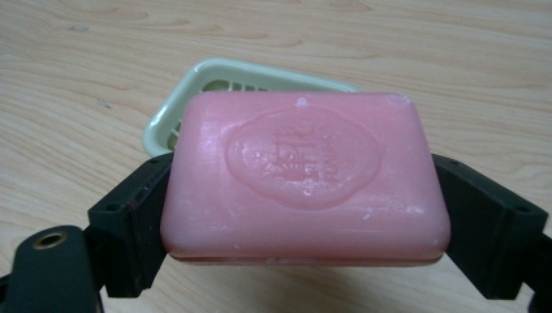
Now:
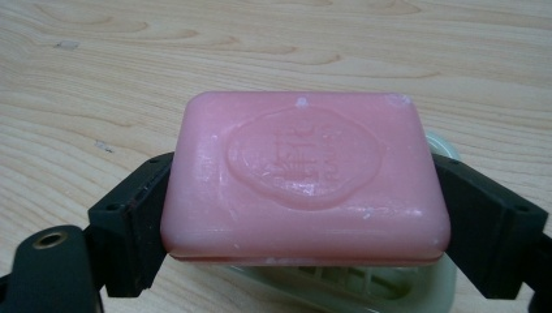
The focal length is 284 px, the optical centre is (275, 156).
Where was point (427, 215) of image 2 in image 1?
moved
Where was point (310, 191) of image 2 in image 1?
moved
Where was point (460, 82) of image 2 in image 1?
[394, 62]
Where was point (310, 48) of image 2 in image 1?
[279, 35]
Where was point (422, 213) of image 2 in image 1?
moved
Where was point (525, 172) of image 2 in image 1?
[433, 126]
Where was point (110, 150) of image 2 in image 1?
[108, 106]
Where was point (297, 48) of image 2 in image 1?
[268, 35]
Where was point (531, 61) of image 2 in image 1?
[451, 49]
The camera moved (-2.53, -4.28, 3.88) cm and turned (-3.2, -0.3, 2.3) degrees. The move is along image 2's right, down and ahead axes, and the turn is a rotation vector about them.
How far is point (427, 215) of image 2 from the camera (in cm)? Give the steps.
Same point in image 1: it moved, so can't triangulate
Estimated depth ~ 7.1 cm
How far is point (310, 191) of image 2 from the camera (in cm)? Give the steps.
Same point in image 1: it moved, so can't triangulate
Estimated depth ~ 7.5 cm
